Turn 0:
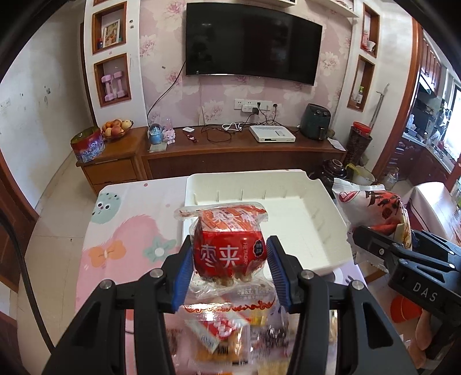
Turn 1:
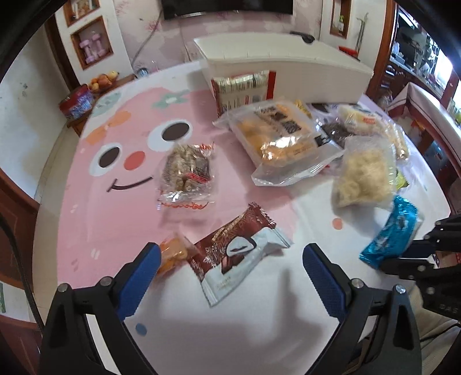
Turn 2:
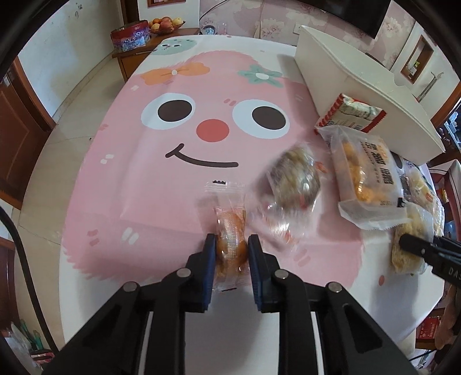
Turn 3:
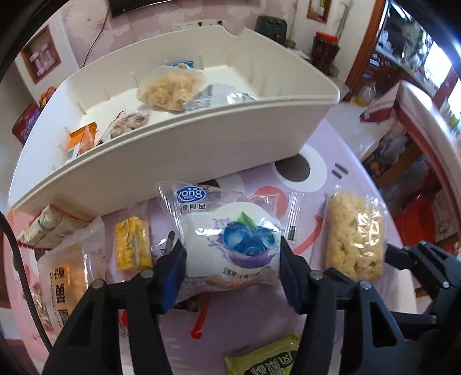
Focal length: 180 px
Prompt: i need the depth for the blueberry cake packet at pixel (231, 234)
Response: approximately 91 mm

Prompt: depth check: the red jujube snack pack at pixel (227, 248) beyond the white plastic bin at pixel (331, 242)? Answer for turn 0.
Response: no

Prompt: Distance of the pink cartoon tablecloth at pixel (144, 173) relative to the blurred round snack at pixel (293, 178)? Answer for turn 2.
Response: approximately 129 mm

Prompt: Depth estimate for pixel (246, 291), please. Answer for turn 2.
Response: approximately 119 mm

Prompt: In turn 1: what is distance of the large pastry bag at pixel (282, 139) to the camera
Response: approximately 147 mm

